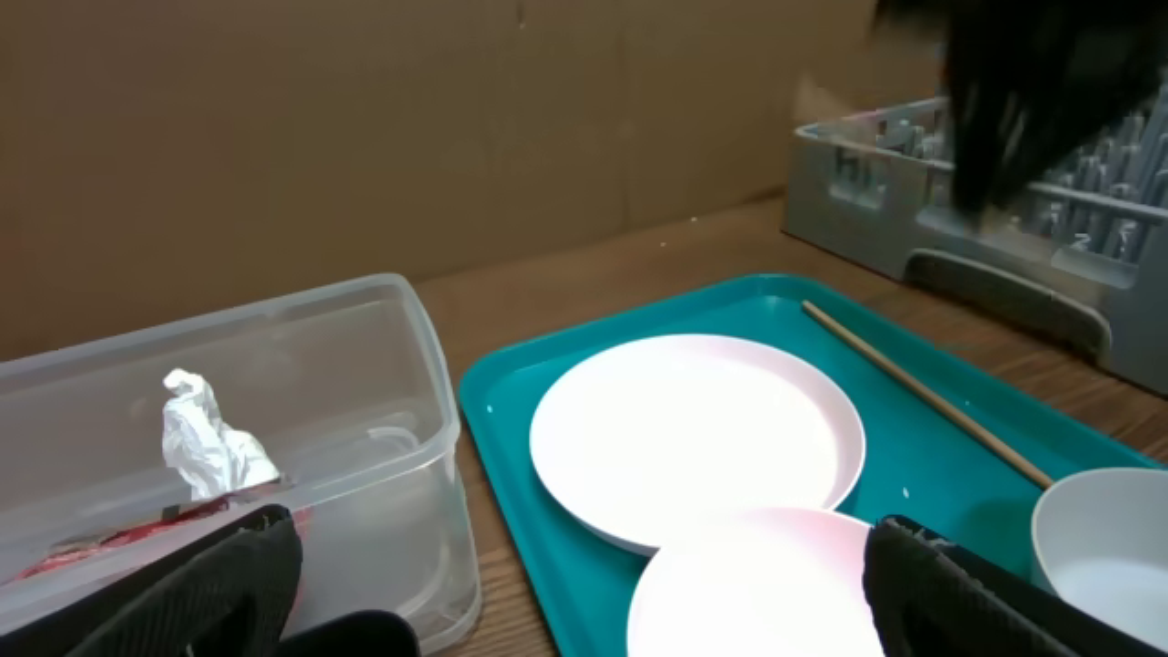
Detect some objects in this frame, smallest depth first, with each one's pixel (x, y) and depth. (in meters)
white plate: [756, 581], 0.241 m
white bowl: [1099, 537], 0.253 m
red plastic wrapper: [207, 510], 0.270 m
crumpled white wrapper: [216, 458], 0.277 m
teal tray: [920, 466], 0.322 m
wooden chopstick: [982, 435], 0.332 m
white plate: [641, 440], 0.355 m
clear plastic container: [345, 387], 0.377 m
gray dish rack: [1079, 260], 0.388 m

